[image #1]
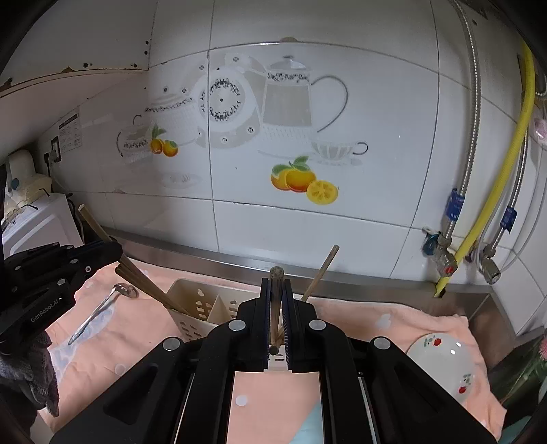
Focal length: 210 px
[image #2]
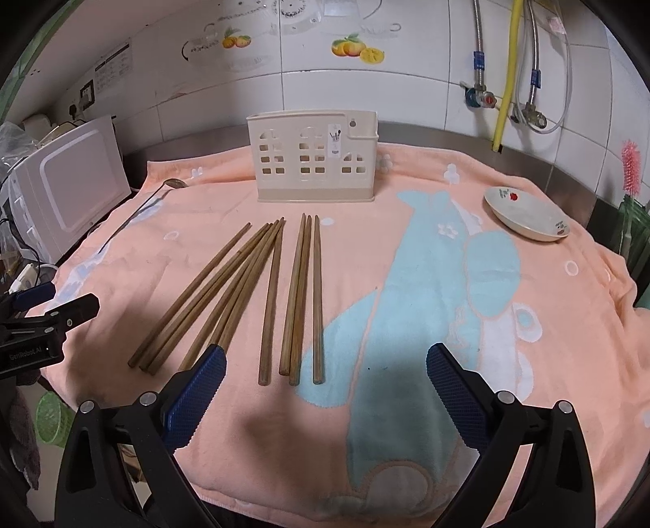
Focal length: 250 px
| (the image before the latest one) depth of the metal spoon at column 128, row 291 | 39 cm. |
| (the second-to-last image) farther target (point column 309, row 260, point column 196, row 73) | Point column 309, row 260. |
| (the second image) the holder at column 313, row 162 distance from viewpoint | 34 cm. |
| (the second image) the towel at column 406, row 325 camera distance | 21 cm. |
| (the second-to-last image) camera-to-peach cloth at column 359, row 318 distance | 36 cm. |
